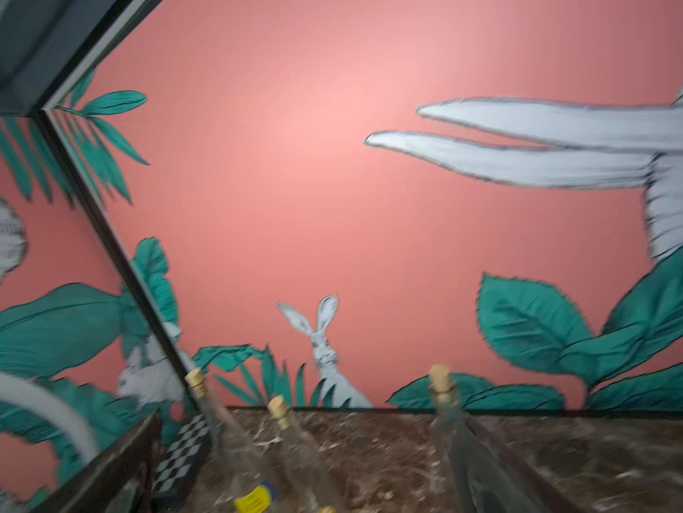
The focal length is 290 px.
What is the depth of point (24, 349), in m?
0.659
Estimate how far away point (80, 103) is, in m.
0.737
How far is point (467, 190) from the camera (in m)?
0.484
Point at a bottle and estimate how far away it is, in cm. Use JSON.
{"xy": [303, 462], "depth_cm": 40.3}
